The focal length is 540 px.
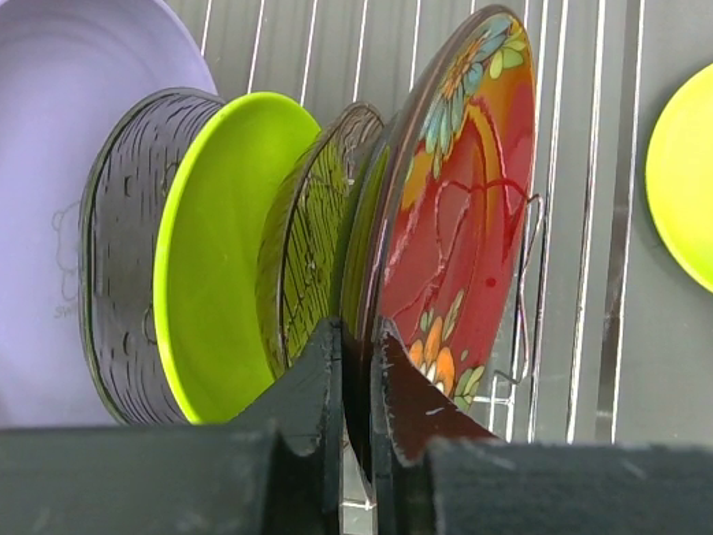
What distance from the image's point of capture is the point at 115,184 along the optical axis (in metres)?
0.176

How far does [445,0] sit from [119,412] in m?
0.288

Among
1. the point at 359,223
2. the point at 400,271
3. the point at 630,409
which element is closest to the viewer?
the point at 359,223

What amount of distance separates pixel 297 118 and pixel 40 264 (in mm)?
119

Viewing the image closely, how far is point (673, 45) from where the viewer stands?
31.5 cm

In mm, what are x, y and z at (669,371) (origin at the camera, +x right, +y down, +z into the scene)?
(178, 59, 301)

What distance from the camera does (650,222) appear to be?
308mm

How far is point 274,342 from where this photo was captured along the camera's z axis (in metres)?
0.182

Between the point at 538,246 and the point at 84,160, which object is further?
the point at 538,246

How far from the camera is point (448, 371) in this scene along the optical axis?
0.210 m

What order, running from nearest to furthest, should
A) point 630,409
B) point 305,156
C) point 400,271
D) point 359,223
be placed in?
point 359,223
point 400,271
point 305,156
point 630,409

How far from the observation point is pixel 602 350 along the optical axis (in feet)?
0.996

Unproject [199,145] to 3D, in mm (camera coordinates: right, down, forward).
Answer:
(-53, -41, 179)

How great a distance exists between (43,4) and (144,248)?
0.249ft

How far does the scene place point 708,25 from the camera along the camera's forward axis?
31.5cm

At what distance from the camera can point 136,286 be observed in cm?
17.6

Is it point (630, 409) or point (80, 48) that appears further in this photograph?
point (630, 409)

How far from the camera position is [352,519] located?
0.302 meters

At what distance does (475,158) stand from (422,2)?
182 mm

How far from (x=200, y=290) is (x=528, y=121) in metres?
0.137

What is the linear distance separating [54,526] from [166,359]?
0.489 feet

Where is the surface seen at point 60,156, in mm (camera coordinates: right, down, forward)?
(-95, -36, 171)
